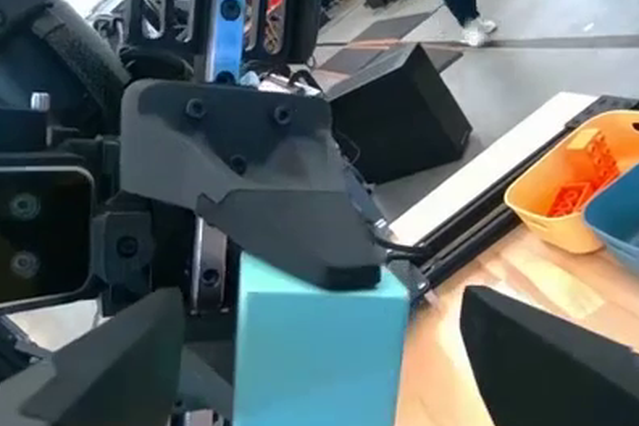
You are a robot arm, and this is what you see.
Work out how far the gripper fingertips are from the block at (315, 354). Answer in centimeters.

The separation between the fingertips and the block at (315, 354) measures 1.1 centimeters.

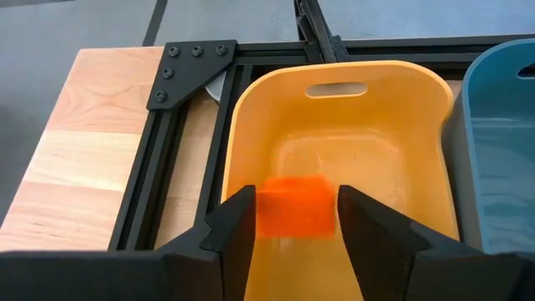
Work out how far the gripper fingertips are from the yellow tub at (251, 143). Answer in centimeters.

The separation between the fingertips and the yellow tub at (251, 143) measures 5.9 centimeters.

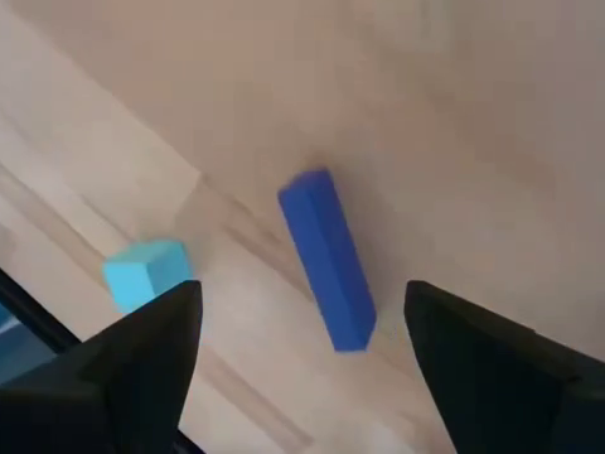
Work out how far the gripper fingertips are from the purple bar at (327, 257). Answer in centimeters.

The separation between the fingertips and the purple bar at (327, 257) measures 4.7 centimeters.

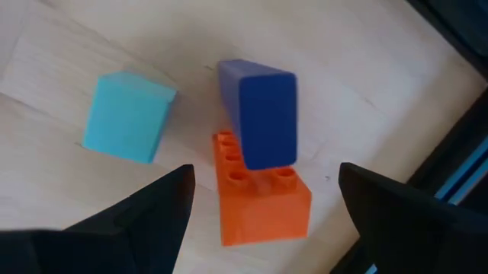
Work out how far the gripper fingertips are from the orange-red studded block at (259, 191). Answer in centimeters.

The separation between the fingertips and the orange-red studded block at (259, 191) measures 2.7 centimeters.

